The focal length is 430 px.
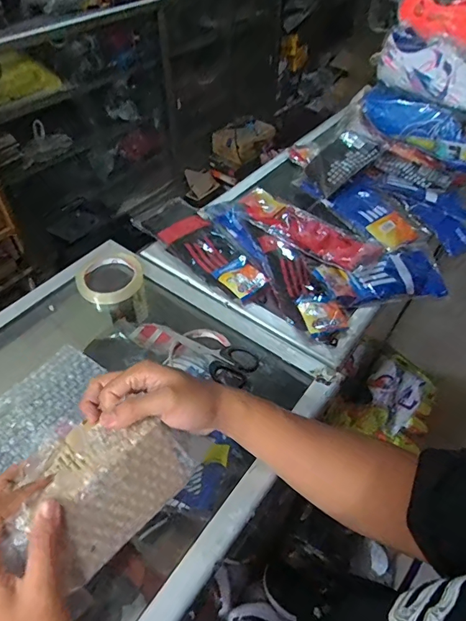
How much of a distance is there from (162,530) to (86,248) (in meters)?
1.531

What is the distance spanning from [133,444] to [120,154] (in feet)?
6.472

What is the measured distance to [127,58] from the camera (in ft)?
6.234

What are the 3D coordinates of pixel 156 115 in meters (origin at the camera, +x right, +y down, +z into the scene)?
(-0.386, -0.981, 2.156)

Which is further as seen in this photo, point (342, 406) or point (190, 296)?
point (342, 406)

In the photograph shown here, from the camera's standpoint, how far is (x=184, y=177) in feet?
8.010

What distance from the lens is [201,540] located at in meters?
0.424

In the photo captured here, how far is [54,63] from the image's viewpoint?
1690mm

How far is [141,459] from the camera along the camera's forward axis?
0.387 m

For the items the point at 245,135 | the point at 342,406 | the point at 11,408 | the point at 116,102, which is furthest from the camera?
the point at 245,135

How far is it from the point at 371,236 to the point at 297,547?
2.520ft

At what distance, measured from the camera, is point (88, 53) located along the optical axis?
174.3 centimetres

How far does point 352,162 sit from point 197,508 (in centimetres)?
66.3

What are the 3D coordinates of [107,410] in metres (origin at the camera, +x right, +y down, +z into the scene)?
(-0.116, 0.092, 0.393)

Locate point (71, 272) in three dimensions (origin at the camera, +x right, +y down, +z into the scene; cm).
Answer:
(-25.5, -5.9, 67.5)

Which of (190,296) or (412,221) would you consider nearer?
(190,296)

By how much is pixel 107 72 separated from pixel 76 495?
6.466 feet

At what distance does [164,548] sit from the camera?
52.4 centimetres

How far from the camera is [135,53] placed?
1.925 m

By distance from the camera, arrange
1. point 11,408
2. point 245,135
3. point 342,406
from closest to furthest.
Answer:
point 11,408
point 342,406
point 245,135

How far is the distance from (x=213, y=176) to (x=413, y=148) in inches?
68.79

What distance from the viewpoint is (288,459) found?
1.466 ft

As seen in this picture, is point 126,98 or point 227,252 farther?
point 126,98
